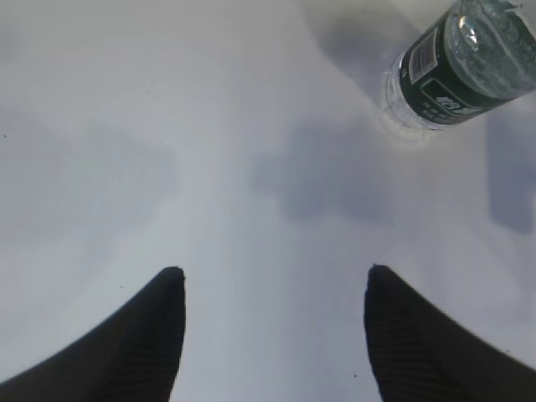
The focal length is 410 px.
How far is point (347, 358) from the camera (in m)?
0.268
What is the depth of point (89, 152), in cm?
26.1
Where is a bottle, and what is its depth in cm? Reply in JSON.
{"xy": [471, 63], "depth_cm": 19.7}
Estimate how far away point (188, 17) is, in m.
0.275
